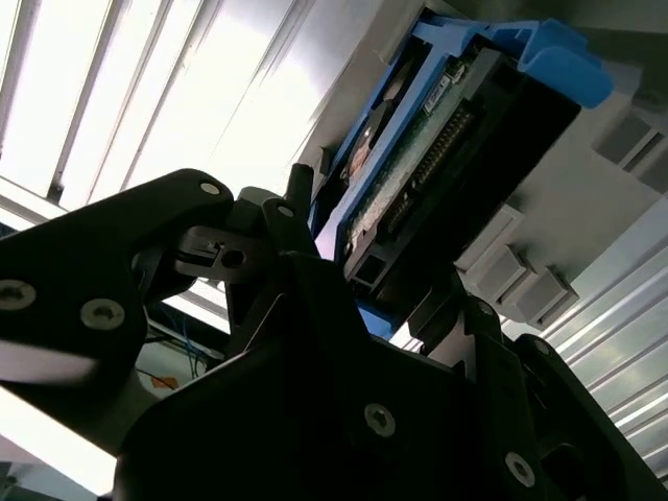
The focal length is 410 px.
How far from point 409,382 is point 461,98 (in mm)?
63

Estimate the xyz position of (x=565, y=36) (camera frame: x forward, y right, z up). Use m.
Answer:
(0.079, 0.045, 0.041)

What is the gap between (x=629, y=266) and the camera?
0.29 meters

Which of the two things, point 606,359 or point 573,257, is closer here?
point 573,257

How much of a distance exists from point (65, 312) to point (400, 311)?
8.1 cm

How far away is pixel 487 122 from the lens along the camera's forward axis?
90 mm

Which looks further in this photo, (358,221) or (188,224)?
(358,221)

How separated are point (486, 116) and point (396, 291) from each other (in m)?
0.05

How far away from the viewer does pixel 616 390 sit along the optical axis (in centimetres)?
35.5

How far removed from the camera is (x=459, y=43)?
0.10 m

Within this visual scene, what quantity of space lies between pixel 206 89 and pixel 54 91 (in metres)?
0.09

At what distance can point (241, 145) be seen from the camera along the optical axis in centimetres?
25.1

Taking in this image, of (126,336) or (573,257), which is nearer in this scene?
(126,336)

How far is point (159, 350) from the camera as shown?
4.212 ft

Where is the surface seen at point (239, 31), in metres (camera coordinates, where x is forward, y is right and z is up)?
(0.219, -0.050, 0.115)

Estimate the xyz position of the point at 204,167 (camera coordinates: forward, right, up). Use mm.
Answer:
(259, -81, 51)

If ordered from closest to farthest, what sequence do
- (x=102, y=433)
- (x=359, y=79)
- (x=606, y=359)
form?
(x=102, y=433), (x=359, y=79), (x=606, y=359)

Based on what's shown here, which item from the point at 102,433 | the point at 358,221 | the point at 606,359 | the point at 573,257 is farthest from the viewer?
the point at 606,359

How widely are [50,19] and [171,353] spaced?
3.974 feet

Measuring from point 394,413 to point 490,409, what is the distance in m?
0.02

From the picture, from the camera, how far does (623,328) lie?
318 mm

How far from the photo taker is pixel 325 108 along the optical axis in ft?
0.76

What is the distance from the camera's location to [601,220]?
0.863 feet
